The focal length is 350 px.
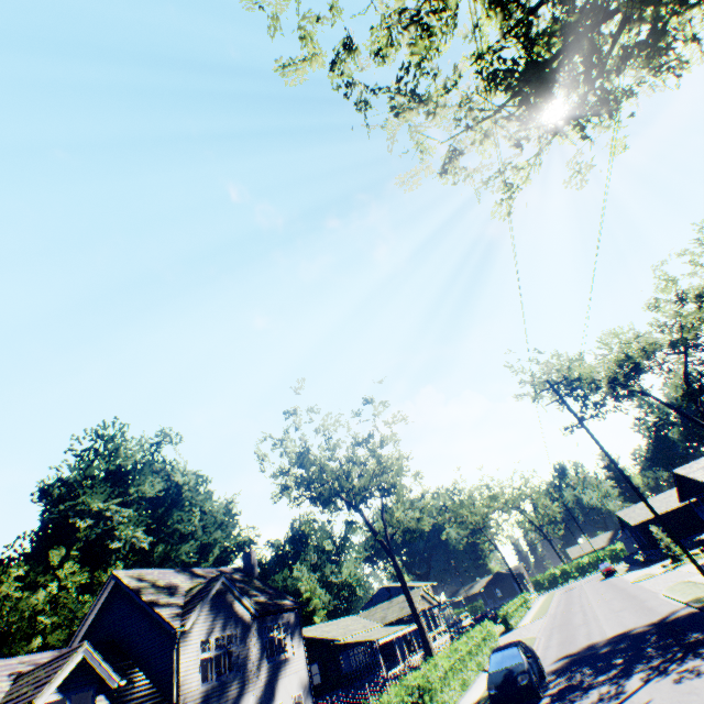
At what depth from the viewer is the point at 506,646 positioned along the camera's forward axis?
15.8 meters

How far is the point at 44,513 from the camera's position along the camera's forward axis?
43500mm

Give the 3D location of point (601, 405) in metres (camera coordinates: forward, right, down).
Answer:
(26.48, 18.75, 4.01)

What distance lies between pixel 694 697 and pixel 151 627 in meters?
22.7

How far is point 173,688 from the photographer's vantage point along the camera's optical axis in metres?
16.3

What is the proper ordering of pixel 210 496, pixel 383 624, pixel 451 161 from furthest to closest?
1. pixel 210 496
2. pixel 383 624
3. pixel 451 161

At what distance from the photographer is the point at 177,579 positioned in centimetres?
2328

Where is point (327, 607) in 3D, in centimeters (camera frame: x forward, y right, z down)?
(6788, -477, 4932)

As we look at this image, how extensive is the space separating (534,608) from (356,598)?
41252mm

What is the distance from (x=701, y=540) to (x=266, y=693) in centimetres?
4605

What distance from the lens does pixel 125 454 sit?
4622 centimetres

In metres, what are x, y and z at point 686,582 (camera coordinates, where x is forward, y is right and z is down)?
(23.81, 22.66, 15.59)

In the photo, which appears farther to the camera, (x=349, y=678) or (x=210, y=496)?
(x=210, y=496)

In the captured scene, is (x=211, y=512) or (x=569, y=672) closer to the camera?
(x=569, y=672)

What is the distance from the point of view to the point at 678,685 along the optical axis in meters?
10.2

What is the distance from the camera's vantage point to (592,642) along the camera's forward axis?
18672 mm

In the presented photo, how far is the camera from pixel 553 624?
2927 centimetres

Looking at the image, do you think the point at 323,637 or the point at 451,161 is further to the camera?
the point at 323,637

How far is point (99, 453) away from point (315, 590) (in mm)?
44110

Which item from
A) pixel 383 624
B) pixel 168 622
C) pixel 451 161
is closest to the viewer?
pixel 451 161

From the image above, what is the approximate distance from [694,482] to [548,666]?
24126 millimetres

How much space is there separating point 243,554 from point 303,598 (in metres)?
42.4

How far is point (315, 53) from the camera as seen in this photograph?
347 inches
